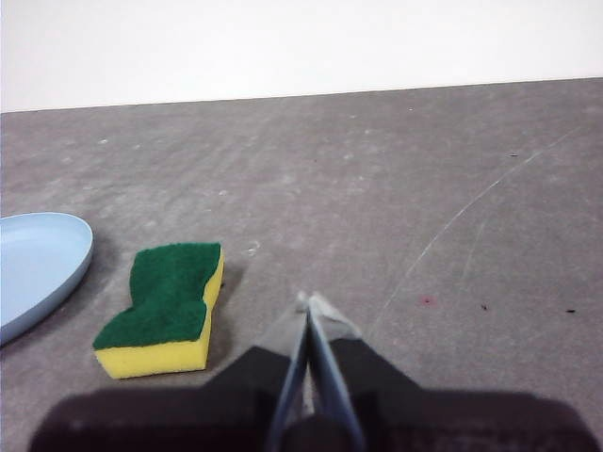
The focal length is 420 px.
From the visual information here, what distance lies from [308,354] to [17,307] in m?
0.32

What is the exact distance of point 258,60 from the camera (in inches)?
30.60

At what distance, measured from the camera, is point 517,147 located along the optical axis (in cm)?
49.7

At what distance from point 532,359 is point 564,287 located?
7.4 centimetres

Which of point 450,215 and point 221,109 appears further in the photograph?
point 221,109

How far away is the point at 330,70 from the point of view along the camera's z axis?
762 millimetres

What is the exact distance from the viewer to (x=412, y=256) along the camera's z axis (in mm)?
349

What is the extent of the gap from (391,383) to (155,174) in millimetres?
527

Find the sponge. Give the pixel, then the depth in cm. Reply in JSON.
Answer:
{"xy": [170, 306], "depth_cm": 27.7}

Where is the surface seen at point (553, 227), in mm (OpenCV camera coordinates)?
(206, 2, 359)

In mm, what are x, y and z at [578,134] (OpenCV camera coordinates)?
(320, -108, 508)

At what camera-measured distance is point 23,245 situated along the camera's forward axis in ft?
1.37

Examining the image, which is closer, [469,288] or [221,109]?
[469,288]

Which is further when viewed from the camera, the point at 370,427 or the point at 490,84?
the point at 490,84

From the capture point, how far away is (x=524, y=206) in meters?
0.39

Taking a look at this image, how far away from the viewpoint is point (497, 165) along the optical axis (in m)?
0.47

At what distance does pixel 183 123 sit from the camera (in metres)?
0.72

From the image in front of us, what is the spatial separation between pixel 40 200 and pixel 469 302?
506 mm
